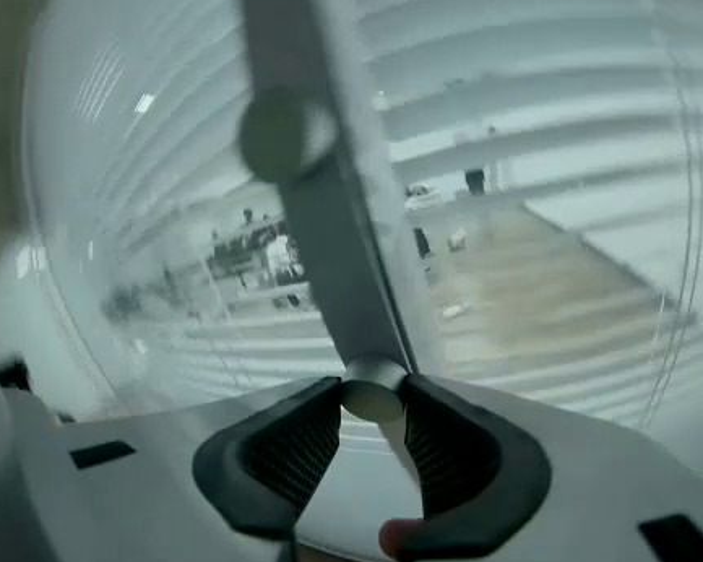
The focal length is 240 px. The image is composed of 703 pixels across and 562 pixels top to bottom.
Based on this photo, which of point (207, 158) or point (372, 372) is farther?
point (207, 158)

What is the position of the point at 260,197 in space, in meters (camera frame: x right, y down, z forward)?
(-0.065, -0.058, 0.163)

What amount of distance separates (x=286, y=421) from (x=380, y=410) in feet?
0.15

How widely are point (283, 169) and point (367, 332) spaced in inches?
2.89

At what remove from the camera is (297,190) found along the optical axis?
3.66 inches

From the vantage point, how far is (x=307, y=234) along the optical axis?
0.323 feet

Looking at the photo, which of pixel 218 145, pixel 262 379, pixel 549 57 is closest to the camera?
pixel 549 57

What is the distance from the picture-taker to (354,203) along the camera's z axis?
0.295 ft

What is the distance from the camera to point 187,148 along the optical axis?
16.9 centimetres

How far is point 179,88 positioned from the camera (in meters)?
0.15

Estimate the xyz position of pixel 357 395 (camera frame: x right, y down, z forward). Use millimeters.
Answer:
(2, 49, 102)

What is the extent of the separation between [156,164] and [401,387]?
27.7cm

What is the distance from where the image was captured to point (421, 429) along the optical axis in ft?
0.29

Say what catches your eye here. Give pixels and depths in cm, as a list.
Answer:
- small round pale knob [374,392]: 10.0 cm

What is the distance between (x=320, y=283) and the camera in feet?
0.34

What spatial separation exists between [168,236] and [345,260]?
0.752 ft

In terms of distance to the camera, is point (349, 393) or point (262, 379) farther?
point (262, 379)

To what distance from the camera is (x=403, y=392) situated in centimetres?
10.0
